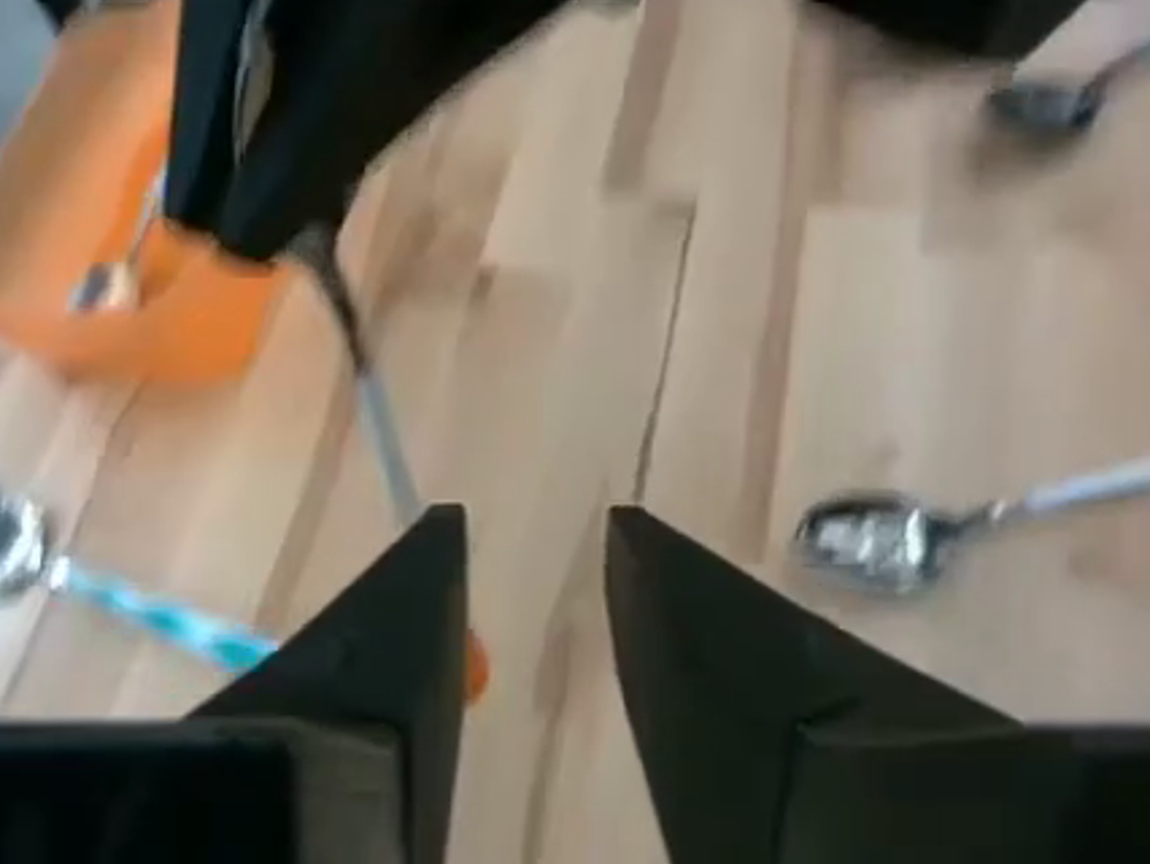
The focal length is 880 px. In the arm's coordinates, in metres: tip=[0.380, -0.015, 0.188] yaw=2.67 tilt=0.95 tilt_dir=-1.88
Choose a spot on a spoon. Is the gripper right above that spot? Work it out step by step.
Spoon: pixel (873, 538)
Going straight down, the gripper lands at: (633, 787)
Offset right in the picture ≈ 0.082 m
Offset up in the picture ≈ 0.066 m
Picture right, in the arm's axes = (cos(yaw), sin(yaw)) = (cos(2.67), sin(2.67)) = (-0.891, 0.454)
Picture up, in the arm's axes = (-sin(yaw), cos(yaw)) = (-0.454, -0.891)
Move = offset right × picture right + offset up × picture up = 0.082 × (-0.891, 0.454) + 0.066 × (-0.454, -0.891) = (-0.103, -0.022) m
New position = tip + move = (0.380, -0.015) + (-0.103, -0.022) = (0.277, -0.037) m
Length of the move = √((-0.103)² + (-0.022)²) = 0.105 m
Lined up (within 0.02 m)? 0.105 ≥ 0.02, so no
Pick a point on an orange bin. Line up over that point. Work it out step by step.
Orange bin: pixel (47, 222)
Going straight down, the gripper lands at: (633, 787)
Offset right in the picture ≈ -0.255 m
Offset up in the picture ≈ 0.257 m
Picture right, in the arm's axes = (cos(yaw), sin(yaw)) = (cos(2.67), sin(2.67)) = (-0.891, 0.454)
Picture up, in the arm's axes = (-sin(yaw), cos(yaw)) = (-0.454, -0.891)
Move = offset right × picture right + offset up × picture up = -0.255 × (-0.891, 0.454) + 0.257 × (-0.454, -0.891) = (0.111, -0.345) m
New position = tip + move = (0.380, -0.015) + (0.111, -0.345) = (0.491, -0.360) m
Length of the move = √(0.111² + (-0.345)²) = 0.362 m
Lined up before moving (within 0.02 m)? 0.362 ≥ 0.02, so no
